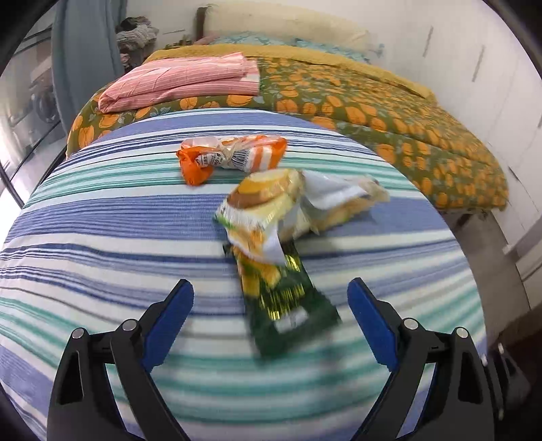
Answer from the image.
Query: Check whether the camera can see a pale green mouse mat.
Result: no
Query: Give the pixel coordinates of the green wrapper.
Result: [288, 305]
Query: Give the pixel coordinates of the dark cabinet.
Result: I can't spot any dark cabinet.
